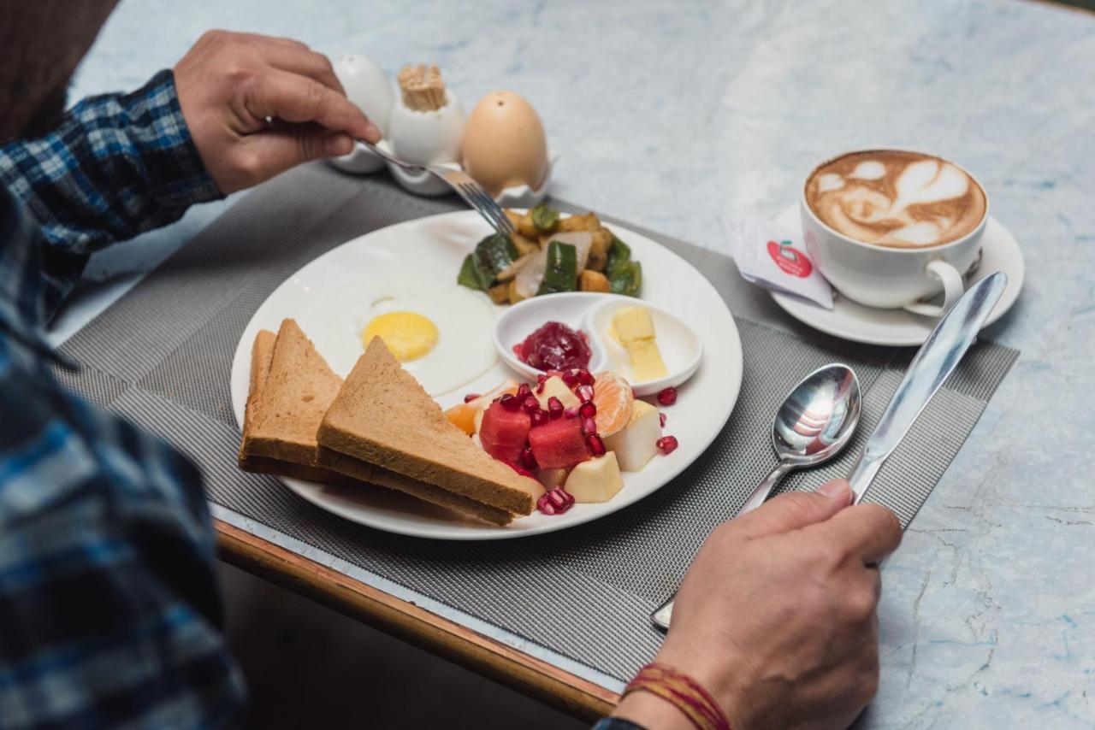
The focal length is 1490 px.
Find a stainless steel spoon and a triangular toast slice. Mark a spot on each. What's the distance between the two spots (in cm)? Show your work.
Stainless steel spoon: at (804, 434), depth ≈ 73.1 cm
Triangular toast slice: at (301, 420), depth ≈ 69.5 cm
Difference in the image plane ≈ 24.0 cm
Depth difference = 73.1 − 69.5 = 3.6 cm
Distance = √(difference in the image plane² + depth difference²) = √(24.0² + 3.6²) = 24.3 cm
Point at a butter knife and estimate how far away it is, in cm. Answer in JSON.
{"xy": [914, 386], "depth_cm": 71.3}
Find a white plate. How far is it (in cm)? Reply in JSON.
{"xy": [441, 264], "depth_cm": 84.7}
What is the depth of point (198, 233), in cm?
89.2
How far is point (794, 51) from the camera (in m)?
1.056
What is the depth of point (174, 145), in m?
0.840
